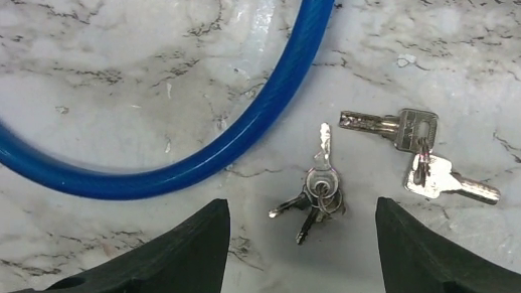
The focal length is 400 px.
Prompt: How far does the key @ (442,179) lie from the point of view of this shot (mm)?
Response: Around 171 mm.

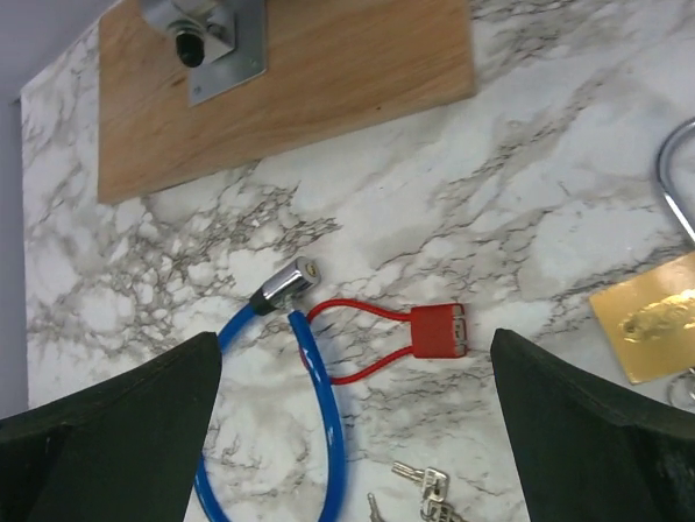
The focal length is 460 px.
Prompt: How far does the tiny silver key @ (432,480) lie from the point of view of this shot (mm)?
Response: Around 300 mm.

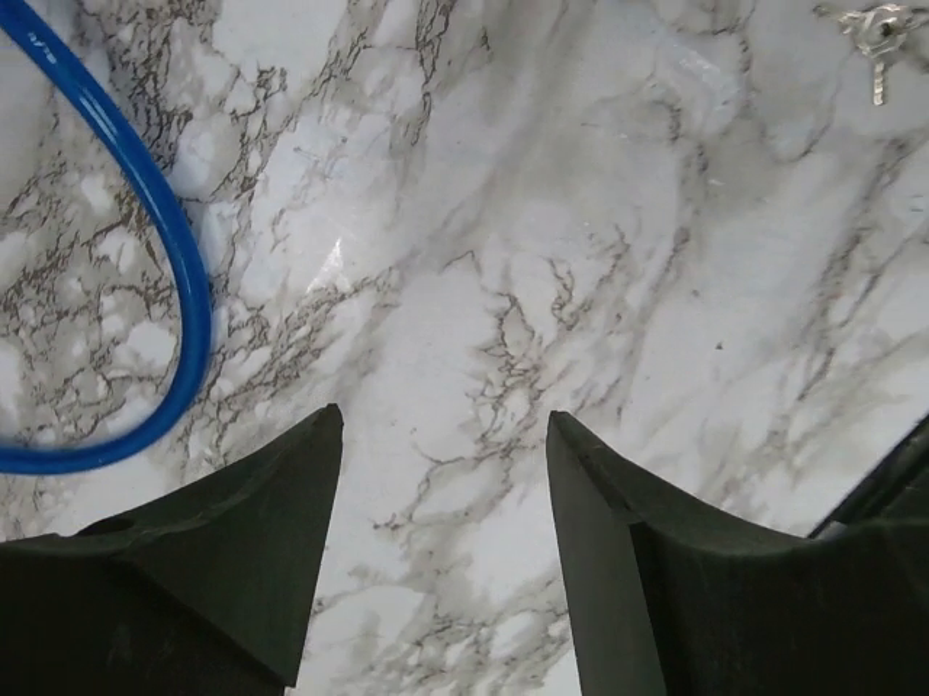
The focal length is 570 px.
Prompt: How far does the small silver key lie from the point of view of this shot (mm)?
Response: Around 223 mm.

